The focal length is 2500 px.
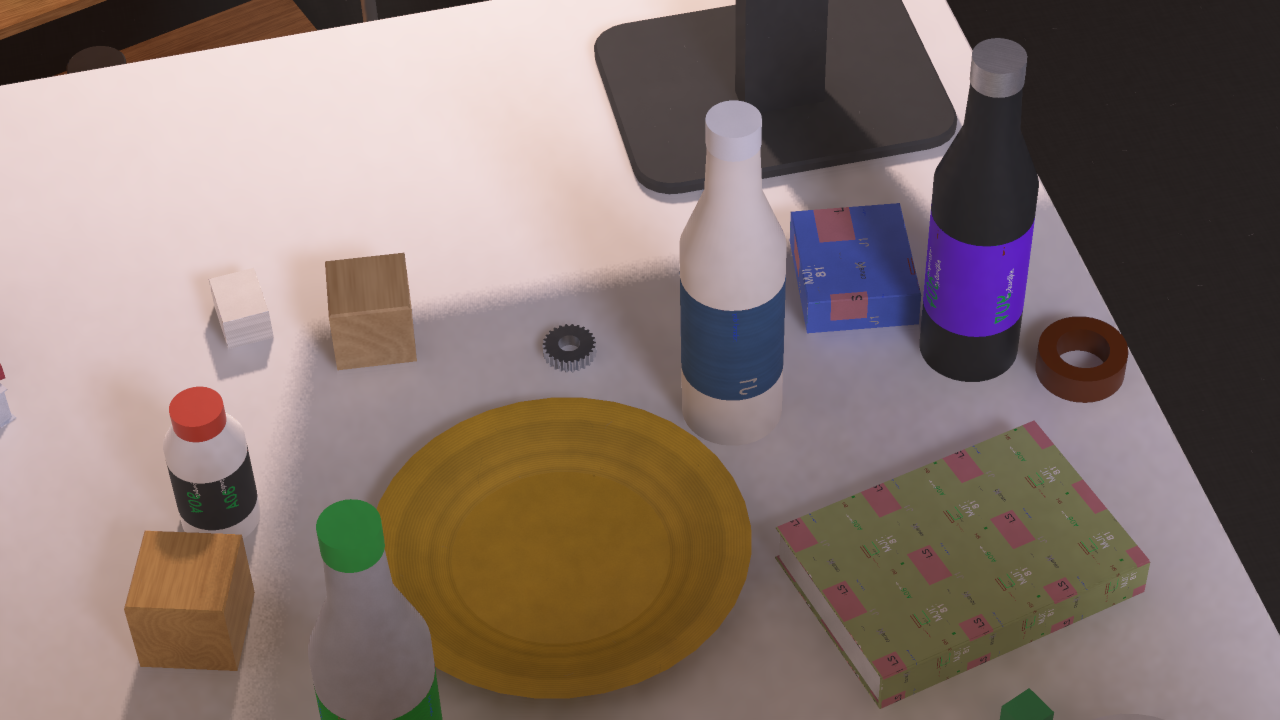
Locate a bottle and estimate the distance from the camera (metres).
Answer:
(210,466), 1.389 metres

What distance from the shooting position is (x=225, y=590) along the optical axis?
4.420ft

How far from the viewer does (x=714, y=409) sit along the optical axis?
1.460m

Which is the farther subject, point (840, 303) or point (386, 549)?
point (840, 303)

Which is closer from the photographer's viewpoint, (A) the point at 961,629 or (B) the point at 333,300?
(A) the point at 961,629

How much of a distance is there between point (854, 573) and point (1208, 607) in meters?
0.200

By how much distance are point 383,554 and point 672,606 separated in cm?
27.0

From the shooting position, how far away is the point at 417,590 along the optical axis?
1398 millimetres

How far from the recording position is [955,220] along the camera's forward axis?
1.421 meters

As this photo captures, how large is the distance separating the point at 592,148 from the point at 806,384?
0.252m

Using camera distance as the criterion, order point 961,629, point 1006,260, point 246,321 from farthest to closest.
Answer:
point 246,321 → point 1006,260 → point 961,629

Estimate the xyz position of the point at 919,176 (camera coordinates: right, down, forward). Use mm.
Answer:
(183, -120, 1635)

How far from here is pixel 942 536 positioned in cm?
139.5

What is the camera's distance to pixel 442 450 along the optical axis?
146.2 cm

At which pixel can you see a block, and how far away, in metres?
(190, 600), 1.343 metres

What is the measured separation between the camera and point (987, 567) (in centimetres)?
138.0

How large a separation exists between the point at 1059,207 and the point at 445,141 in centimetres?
127.1

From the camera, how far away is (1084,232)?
276.2cm

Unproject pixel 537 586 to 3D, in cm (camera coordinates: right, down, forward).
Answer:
(-5.8, 12.7, 140.8)
